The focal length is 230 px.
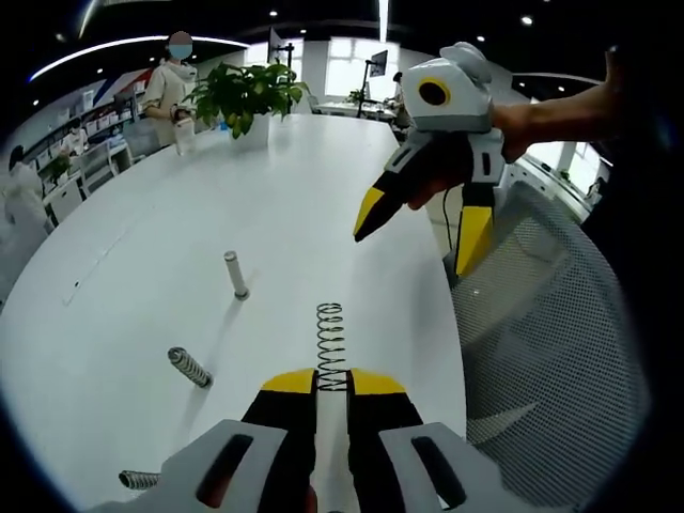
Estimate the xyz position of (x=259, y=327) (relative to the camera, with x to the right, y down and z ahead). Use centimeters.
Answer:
(-7.7, 6.0, 20.8)

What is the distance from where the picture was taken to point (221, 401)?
14.9 cm

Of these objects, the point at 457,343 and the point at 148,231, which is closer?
the point at 457,343

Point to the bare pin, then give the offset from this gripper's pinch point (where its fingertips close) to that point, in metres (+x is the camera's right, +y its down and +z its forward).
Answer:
(233, 274), offset (-0.105, -0.051, 0.090)

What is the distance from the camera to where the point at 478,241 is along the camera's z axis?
121 millimetres

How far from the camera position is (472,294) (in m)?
0.268

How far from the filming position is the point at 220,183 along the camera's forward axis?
0.447 m

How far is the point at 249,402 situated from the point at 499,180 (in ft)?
0.842

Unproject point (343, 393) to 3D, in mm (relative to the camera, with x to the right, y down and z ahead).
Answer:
(6, 107, 169)

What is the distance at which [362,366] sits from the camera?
0.189 meters

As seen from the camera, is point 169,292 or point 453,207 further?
point 453,207

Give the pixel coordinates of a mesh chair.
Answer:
[545, 354]

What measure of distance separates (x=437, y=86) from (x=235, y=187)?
429mm

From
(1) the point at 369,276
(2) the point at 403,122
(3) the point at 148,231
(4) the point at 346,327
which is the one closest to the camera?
(4) the point at 346,327

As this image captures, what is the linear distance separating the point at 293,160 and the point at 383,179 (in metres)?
0.461

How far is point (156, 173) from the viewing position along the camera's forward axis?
1.758 feet

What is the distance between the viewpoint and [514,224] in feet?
0.726

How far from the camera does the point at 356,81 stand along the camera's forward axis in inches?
156.02

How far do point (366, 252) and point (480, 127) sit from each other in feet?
0.696
